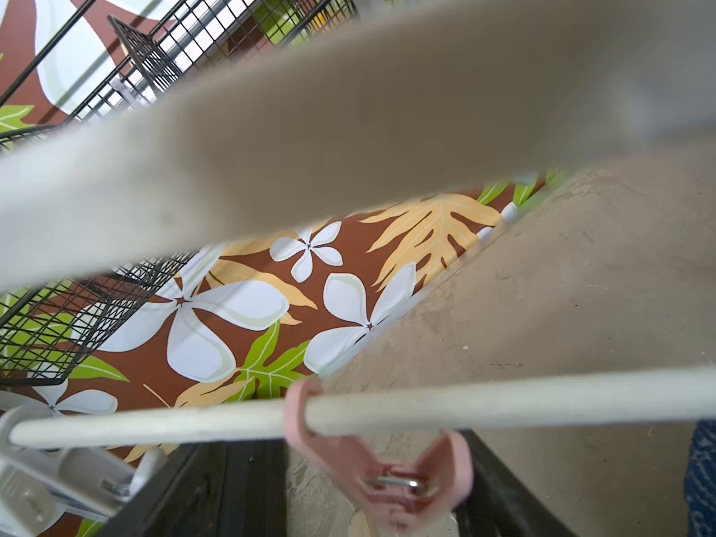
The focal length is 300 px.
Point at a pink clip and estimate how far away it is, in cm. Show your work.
Position in the image: (433, 494)
Opposite edges: (283, 425), (465, 497)
Size in pixels = √((465 − 283)² + (497 − 425)²) = 196 px
Actual size ≈ 4.5 cm
Distance from the camera = focal length × actual size ÷ size in pixels = 300 × 4.5 ÷ 196 = 6.9 cm
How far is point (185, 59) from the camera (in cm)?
27.3
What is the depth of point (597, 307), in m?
0.29
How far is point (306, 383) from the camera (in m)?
0.07
